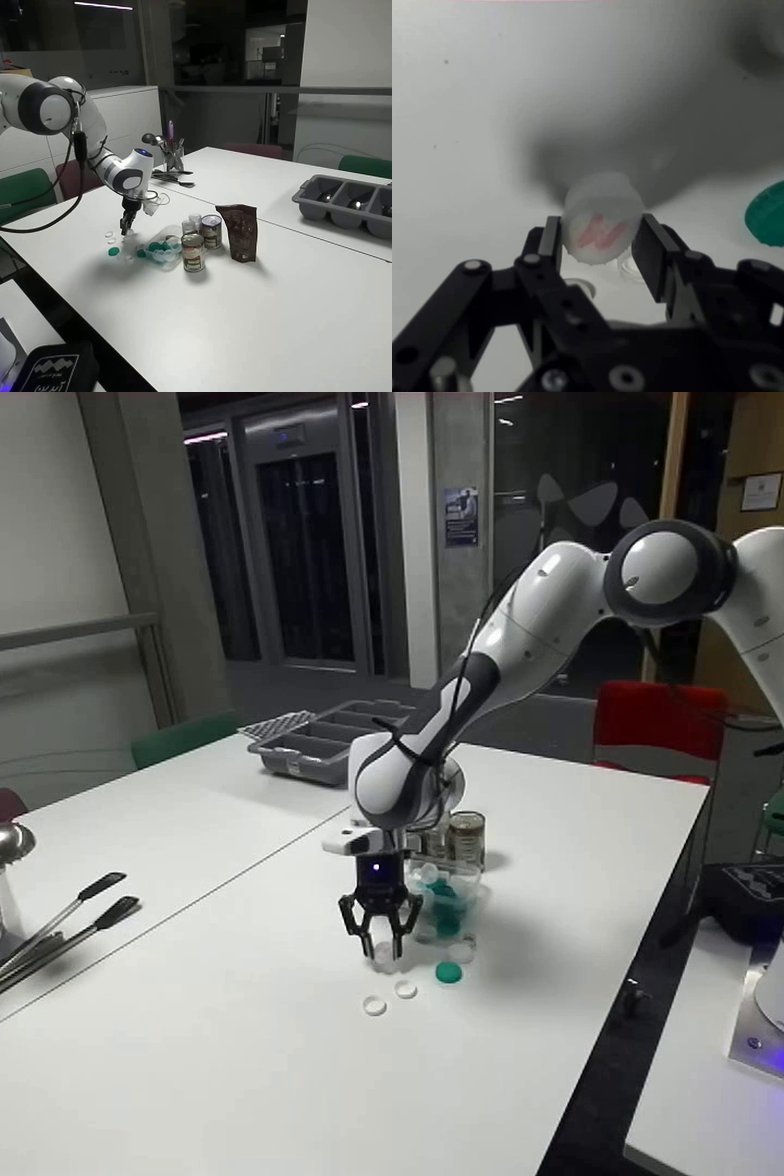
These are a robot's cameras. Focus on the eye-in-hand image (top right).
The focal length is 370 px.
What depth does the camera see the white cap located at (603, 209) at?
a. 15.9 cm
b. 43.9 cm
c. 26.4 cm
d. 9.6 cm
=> a.
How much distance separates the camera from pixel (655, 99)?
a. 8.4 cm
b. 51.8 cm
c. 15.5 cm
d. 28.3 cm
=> c.
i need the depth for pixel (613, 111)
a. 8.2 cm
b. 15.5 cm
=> b.
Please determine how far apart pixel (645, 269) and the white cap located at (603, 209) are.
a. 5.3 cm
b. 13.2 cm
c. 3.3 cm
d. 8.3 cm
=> c.
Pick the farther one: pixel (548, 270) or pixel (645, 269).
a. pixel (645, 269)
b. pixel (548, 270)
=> a.
